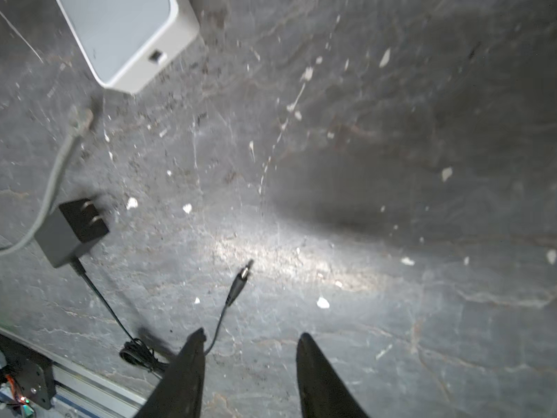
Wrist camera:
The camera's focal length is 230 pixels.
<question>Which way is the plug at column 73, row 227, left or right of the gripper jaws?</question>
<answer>Left</answer>
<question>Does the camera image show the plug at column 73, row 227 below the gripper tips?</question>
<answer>No</answer>
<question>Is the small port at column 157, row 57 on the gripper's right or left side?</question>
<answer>Left</answer>
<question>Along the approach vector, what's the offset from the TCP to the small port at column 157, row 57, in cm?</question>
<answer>About 10.9cm</answer>
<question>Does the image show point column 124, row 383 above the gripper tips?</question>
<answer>No</answer>
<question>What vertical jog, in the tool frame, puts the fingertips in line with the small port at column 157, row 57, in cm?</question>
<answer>10.1cm up</answer>
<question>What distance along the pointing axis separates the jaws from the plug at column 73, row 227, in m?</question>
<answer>About 0.098m</answer>
